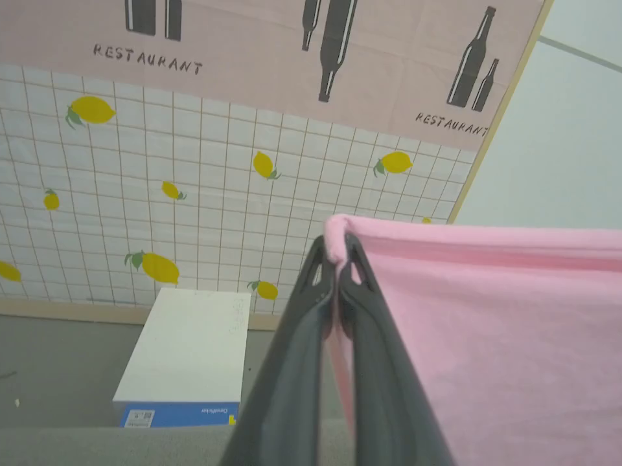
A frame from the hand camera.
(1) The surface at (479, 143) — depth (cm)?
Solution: 67.0 cm
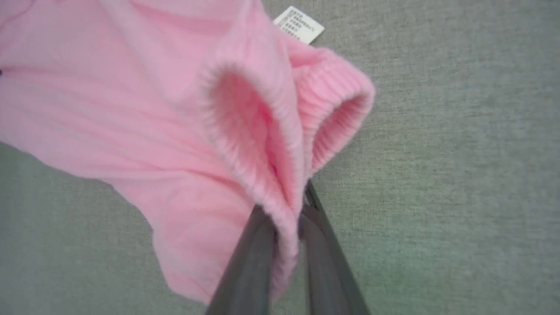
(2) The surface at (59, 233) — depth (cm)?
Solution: 16.9 cm
